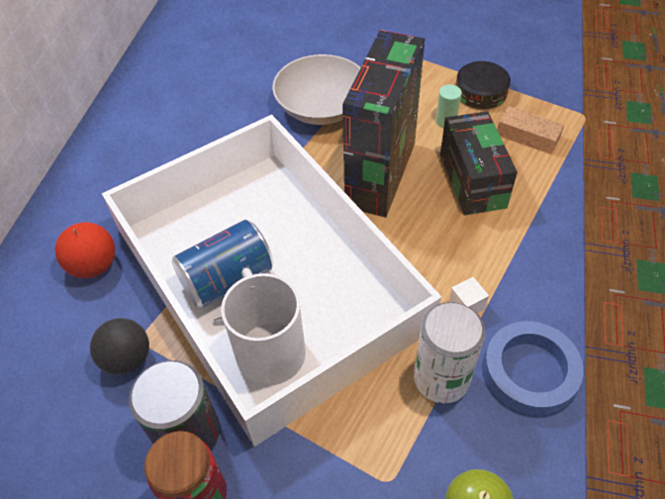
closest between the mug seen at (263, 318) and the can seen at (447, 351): can
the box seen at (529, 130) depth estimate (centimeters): 98.8
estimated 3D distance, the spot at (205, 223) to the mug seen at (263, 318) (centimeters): 19.3
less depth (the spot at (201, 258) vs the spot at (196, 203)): spot at (201, 258)
